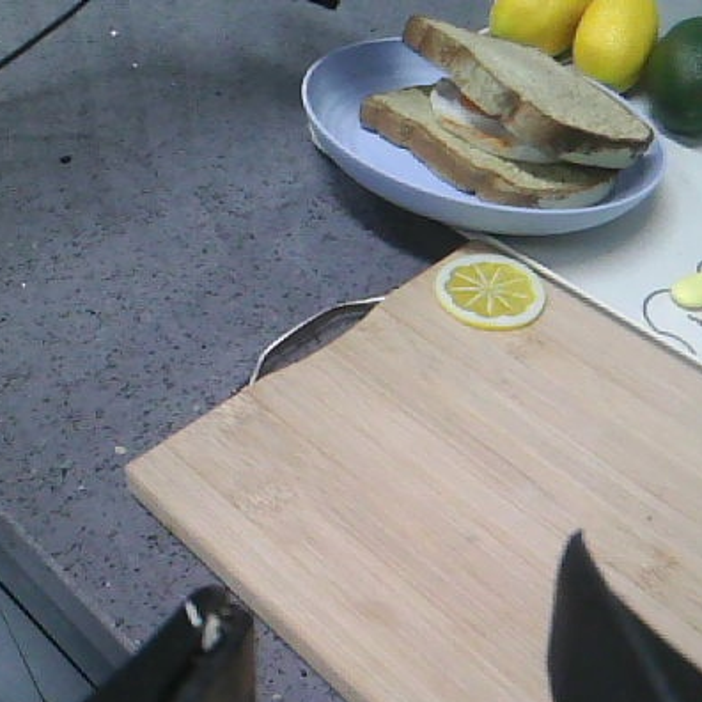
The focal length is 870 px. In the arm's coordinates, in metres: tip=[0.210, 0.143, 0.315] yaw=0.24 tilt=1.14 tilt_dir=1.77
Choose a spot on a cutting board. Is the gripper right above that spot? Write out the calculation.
Cutting board: at (387, 495)
Spot straight below the gripper: below the image
Gap right in the image ~ 0.012 m
Gap up in the image ~ 0.171 m
Image right, in the arm's axes = (cos(yaw), sin(yaw)) = (cos(0.24), sin(0.24)) = (0.971, 0.238)
Image up, in the arm's axes = (-sin(yaw), cos(yaw)) = (-0.238, 0.971)
Move = gap right * image right + gap up * image up = 0.012 * (0.971, 0.238) + 0.171 * (-0.238, 0.971) = (-0.029, 0.169) m
Target = tip + move = (0.210, 0.143) + (-0.029, 0.169) = (0.181, 0.312) m
Length of the move = sqrt((-0.029)**2 + 0.169**2) = 0.171 m
Lined up (within 0.02 m)? 0.171 >= 0.02, so no
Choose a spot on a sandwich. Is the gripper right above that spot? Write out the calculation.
Sandwich: at (513, 128)
Spot straight below the gripper: below the image
Gap right in the image ~ 0.080 m
Gap up in the image ~ 0.390 m
Image right, in the arm's axes = (cos(yaw), sin(yaw)) = (cos(0.24), sin(0.24)) = (0.971, 0.238)
Image up, in the arm's axes = (-sin(yaw), cos(yaw)) = (-0.238, 0.971)
Move = gap right * image right + gap up * image up = 0.080 * (0.971, 0.238) + 0.390 * (-0.238, 0.971) = (-0.015, 0.398) m
Target = tip + move = (0.210, 0.143) + (-0.015, 0.398) = (0.195, 0.541) m
Length of the move = sqrt((-0.015)**2 + 0.398**2) = 0.398 m
Lined up (within 0.02 m)? 0.398 >= 0.02, so no
